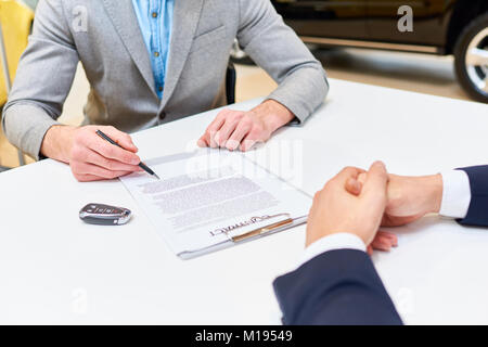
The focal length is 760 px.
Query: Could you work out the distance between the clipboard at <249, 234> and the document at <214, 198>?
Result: 11.3 cm
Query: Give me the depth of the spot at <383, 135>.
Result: 133.8 cm
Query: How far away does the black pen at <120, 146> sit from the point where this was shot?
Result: 118.9 cm
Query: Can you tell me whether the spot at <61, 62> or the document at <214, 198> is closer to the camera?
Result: the document at <214, 198>
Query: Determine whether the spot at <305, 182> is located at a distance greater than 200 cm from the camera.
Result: no
